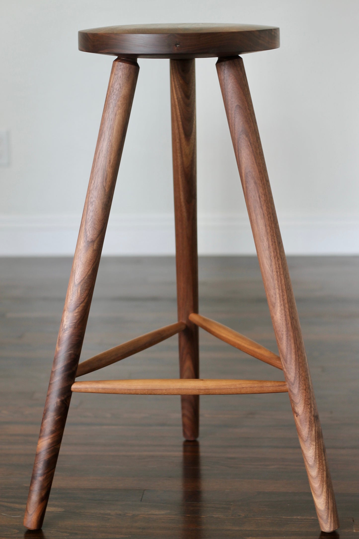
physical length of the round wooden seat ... 1.0 feet
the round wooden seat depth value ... 4.6 feet
